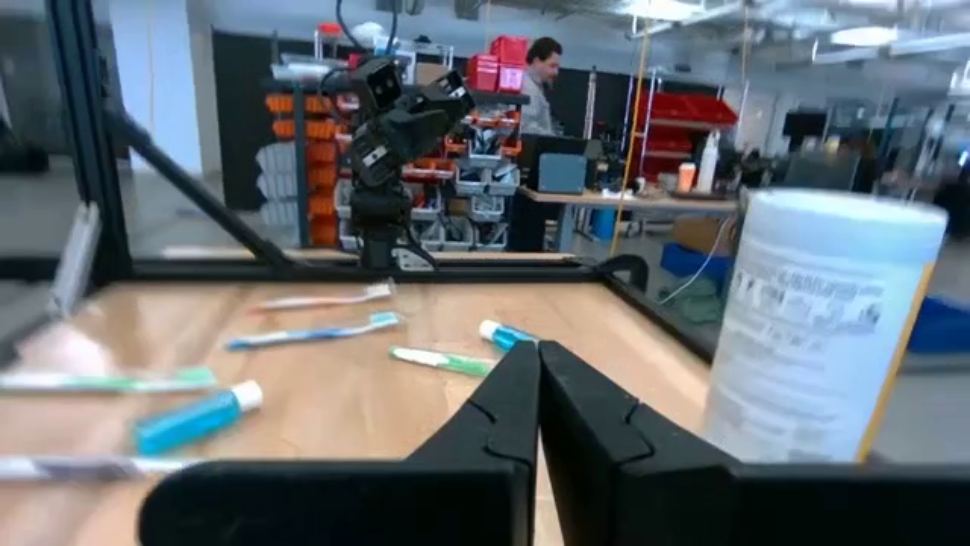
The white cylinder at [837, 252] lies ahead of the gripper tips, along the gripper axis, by 0.17 m.
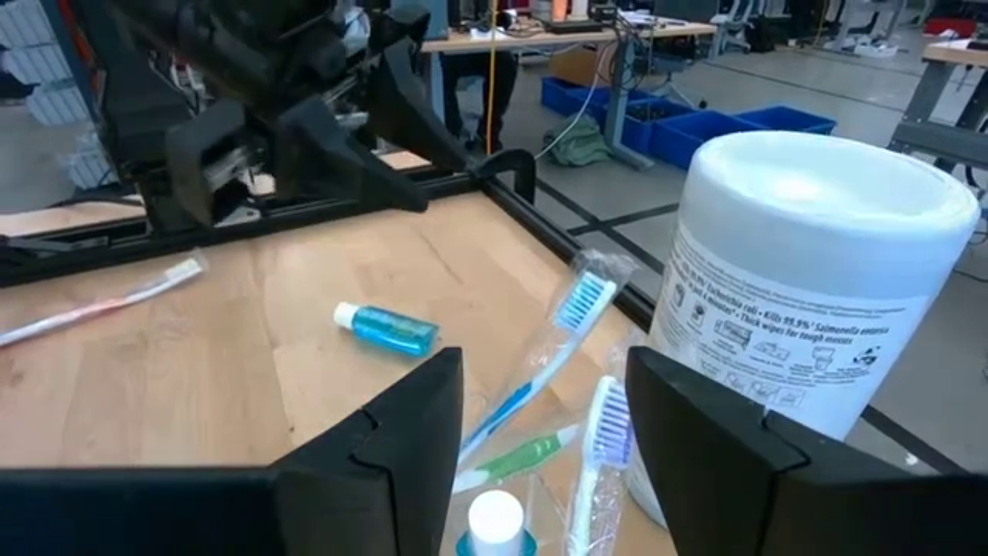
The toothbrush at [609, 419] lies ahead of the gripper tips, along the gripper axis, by 0.05 m.
